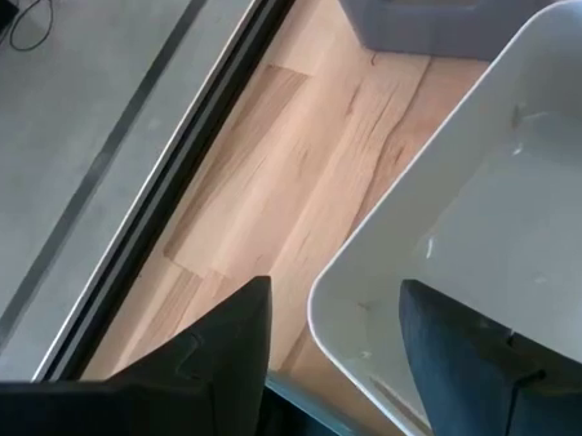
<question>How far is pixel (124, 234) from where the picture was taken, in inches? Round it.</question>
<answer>12 inches</answer>
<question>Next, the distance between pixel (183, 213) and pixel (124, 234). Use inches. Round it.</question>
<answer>2 inches</answer>
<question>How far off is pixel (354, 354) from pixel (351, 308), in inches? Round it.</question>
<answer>1 inch</answer>
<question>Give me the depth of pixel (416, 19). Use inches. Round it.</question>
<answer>10 inches</answer>
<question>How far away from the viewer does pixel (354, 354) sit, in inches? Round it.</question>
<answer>8 inches</answer>
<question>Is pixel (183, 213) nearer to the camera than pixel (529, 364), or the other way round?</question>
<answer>pixel (529, 364)</answer>
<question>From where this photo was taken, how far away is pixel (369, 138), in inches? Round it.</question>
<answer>11 inches</answer>
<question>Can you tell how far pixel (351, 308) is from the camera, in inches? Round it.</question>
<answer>9 inches</answer>
